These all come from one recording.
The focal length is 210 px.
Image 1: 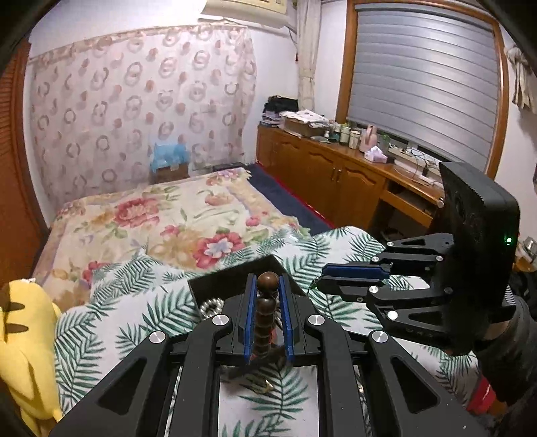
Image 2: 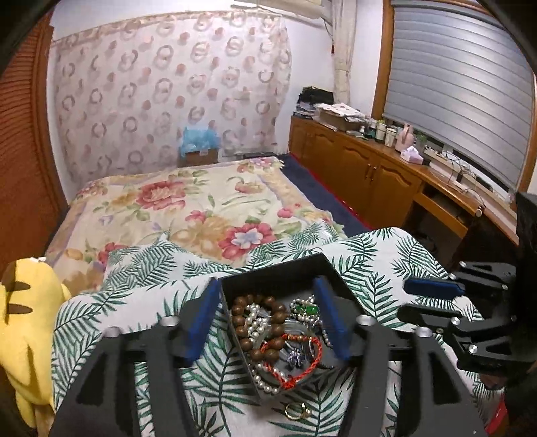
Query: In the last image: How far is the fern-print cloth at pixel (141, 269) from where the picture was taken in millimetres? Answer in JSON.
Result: {"answer_mm": 453}
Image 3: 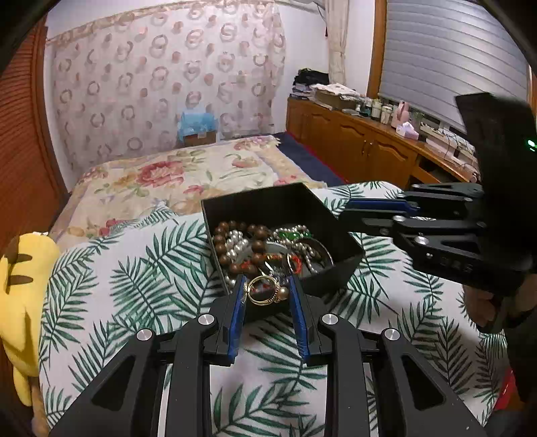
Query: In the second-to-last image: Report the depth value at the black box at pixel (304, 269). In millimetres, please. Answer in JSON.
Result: {"answer_mm": 240}
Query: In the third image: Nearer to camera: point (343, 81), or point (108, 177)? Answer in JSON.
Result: {"answer": "point (108, 177)"}
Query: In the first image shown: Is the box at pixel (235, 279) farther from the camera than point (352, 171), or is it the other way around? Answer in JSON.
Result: {"answer": "point (352, 171)"}
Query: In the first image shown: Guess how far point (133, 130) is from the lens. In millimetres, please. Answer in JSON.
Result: {"answer_mm": 1397}
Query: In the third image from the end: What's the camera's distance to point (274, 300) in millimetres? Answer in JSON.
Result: {"answer_mm": 124}
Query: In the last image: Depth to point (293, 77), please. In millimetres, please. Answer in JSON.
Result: {"answer_mm": 1765}
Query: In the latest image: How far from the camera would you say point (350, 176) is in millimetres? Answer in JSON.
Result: {"answer_mm": 1519}
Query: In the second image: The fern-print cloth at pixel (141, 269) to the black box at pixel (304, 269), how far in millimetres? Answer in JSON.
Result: {"answer_mm": 431}
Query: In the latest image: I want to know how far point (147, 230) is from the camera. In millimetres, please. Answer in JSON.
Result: {"answer_mm": 248}
